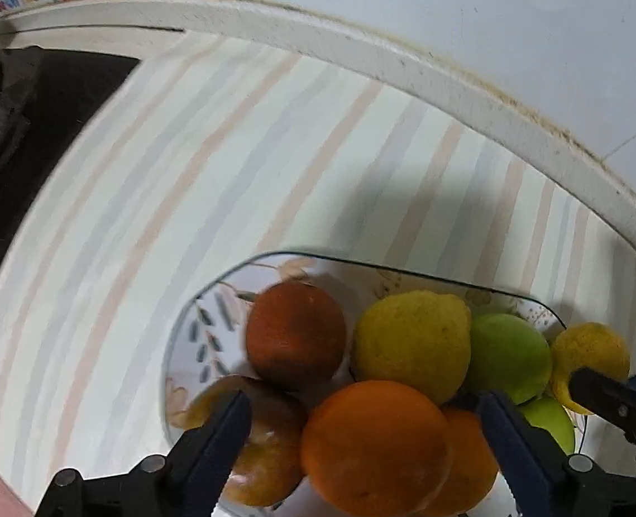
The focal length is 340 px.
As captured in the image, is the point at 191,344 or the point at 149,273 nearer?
the point at 191,344

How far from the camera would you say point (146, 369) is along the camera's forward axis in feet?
0.64

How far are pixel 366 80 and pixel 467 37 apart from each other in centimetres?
9.8

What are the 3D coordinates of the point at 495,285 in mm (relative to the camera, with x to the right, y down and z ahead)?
(127, 17, 223)

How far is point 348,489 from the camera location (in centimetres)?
10.3

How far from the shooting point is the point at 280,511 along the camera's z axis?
0.502 ft

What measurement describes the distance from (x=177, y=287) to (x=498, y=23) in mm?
286

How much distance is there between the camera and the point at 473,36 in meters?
0.20

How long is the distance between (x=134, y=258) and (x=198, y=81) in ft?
0.55

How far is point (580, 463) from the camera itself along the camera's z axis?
0.05 metres

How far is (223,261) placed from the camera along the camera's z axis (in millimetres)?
219

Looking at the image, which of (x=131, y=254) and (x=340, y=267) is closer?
(x=340, y=267)

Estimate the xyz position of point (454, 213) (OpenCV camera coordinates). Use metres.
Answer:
(0.099, -0.035, 0.238)

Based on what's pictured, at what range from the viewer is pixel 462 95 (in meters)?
0.24

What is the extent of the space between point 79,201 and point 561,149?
0.40 metres

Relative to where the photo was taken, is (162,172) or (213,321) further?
(162,172)

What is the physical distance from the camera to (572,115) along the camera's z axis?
20.2 cm
